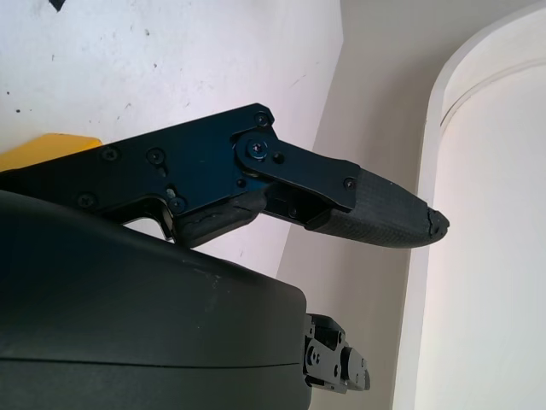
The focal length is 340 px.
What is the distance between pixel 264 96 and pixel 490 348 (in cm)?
64.5

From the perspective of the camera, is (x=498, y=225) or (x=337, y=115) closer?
(x=498, y=225)

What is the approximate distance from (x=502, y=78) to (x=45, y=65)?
109.3cm

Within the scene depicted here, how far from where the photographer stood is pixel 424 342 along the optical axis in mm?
697

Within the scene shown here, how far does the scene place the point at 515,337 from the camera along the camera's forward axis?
653 mm

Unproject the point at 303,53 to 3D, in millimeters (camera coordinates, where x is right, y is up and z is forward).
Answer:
(45, 297, 650)

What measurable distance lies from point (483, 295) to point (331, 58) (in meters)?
0.660

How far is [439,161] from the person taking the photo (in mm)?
886

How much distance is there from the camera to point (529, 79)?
35.65 inches

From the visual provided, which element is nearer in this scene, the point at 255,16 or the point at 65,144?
the point at 65,144

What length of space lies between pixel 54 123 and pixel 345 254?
2.323ft

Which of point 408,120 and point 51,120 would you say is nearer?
point 51,120

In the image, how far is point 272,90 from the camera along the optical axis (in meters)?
0.538

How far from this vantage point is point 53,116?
0.216 m

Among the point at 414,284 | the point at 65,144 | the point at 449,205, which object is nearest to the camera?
the point at 65,144

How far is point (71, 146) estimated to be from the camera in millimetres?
192

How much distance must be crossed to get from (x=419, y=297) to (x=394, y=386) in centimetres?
15.8

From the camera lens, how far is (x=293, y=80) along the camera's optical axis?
0.621 metres

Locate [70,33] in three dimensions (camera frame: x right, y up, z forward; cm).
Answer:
(-13.8, 11.3, 21.8)

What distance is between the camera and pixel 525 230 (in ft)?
2.412

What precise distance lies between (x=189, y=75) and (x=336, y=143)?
2.122ft

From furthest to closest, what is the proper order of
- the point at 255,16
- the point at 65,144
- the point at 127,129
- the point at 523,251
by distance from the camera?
the point at 523,251 > the point at 255,16 > the point at 127,129 > the point at 65,144

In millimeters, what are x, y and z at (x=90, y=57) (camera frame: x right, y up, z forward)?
(-133, 104, 234)
